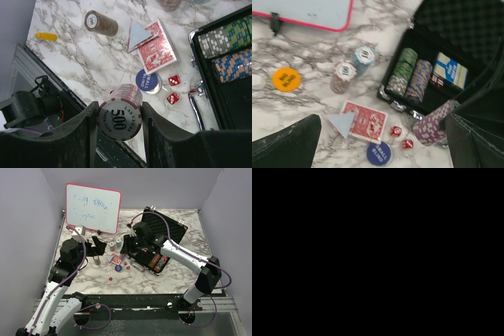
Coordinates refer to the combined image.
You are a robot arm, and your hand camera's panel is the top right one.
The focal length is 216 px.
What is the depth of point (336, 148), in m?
0.398
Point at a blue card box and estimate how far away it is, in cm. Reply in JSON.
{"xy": [448, 73], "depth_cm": 53.3}
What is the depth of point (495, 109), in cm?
23.0
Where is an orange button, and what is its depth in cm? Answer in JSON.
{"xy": [286, 79], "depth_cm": 40.5}
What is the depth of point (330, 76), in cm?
44.2
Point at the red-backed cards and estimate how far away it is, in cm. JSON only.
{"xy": [364, 120], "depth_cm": 41.3}
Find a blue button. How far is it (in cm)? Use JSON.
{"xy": [379, 153], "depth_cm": 41.4}
